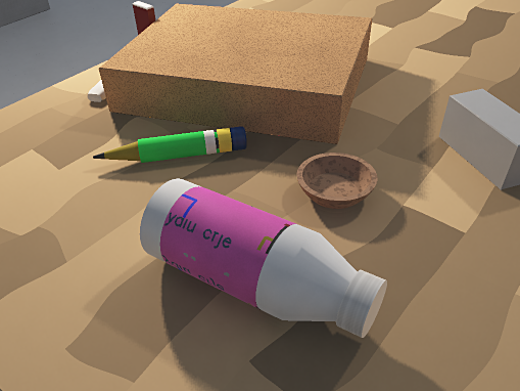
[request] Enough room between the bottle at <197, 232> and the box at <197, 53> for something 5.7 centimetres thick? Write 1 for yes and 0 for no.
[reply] 1
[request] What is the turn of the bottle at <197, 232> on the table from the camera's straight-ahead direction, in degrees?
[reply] 57
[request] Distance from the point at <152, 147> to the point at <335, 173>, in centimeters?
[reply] 13.6
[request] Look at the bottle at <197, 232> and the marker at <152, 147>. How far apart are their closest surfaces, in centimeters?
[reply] 7.4
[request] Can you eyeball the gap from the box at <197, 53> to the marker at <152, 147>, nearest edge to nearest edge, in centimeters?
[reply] 1.4
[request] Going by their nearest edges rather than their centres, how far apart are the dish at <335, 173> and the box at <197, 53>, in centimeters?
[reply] 3.1
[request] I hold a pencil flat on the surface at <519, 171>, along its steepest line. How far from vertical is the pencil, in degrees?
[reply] 0
